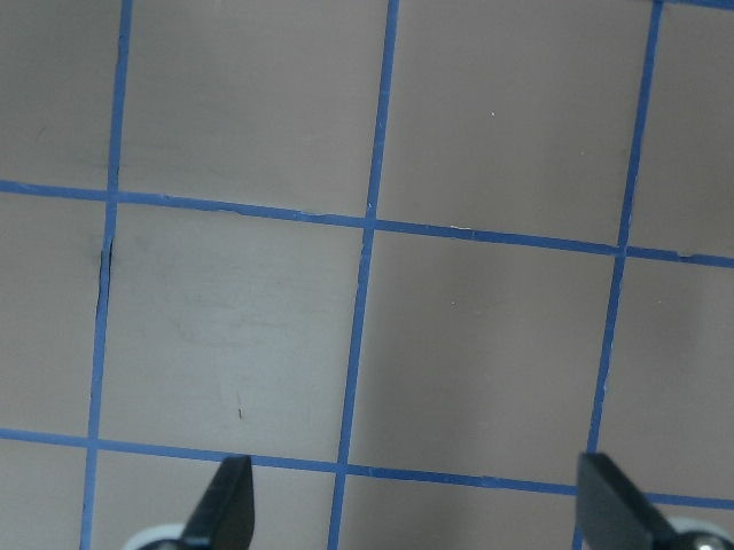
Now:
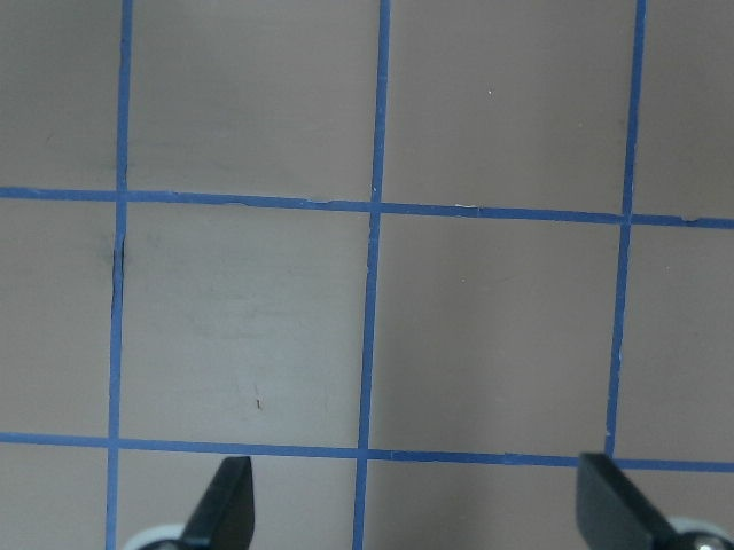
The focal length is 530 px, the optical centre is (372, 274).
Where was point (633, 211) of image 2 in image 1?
[629, 243]
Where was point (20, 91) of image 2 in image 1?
[13, 82]
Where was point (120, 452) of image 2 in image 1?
[100, 452]
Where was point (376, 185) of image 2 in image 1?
[372, 201]
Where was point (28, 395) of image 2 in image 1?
[8, 391]
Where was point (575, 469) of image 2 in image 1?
[552, 495]
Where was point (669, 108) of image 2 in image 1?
[673, 141]
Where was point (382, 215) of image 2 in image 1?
[375, 232]
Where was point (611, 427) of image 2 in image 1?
hidden
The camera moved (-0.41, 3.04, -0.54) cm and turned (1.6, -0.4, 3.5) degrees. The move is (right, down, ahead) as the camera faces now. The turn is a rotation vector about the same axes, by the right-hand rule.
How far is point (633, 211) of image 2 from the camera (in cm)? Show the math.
Same point in image 1: (629, 243)
Lens distortion: small
With the camera's turn undone = (629, 243) rotated by (-1.6, 0.4, -3.5) degrees = (631, 242)
Parallax in y = 242 - 211 = 31 px
Pixels from centre = 242 - 274 = -32 px
Depth = (focal length * move down - pixels from centre * move ahead) / parallax = (530 * 3.04 - (-32) * (-0.54)) / 31 = (1611.2 - 17.28) / 31 = 1593.92 / 31 = 51.4 cm
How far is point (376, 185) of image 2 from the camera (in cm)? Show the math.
Same point in image 1: (372, 201)
Lens distortion: small
With the camera's turn undone = (372, 201) rotated by (-1.6, 0.4, -3.5) degrees = (372, 216)
Parallax in y = 216 - 185 = 31 px
Pixels from centre = 216 - 274 = -58 px
Depth = (focal length * move down - pixels from centre * move ahead) / parallax = (530 * 3.04 - (-58) * (-0.54)) / 31 = (1611.2 - 31.32) / 31 = 1579.88 / 31 = 51.0 cm
